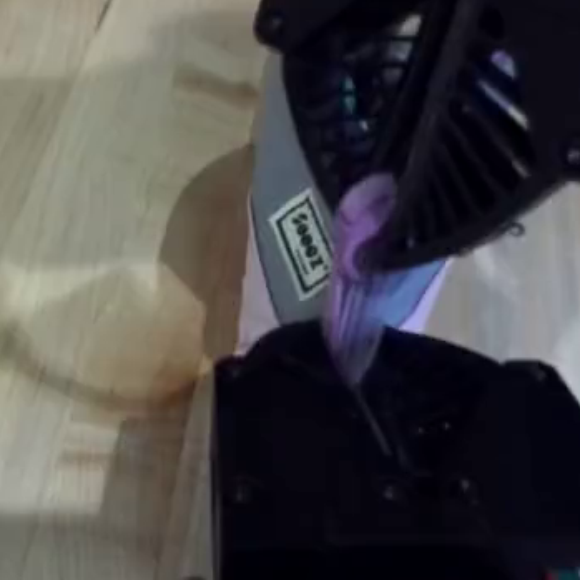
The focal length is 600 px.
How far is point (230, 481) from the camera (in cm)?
12.5
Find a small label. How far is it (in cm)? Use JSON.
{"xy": [296, 220], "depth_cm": 19.3}
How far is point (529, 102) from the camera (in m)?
0.12
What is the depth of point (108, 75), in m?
0.30
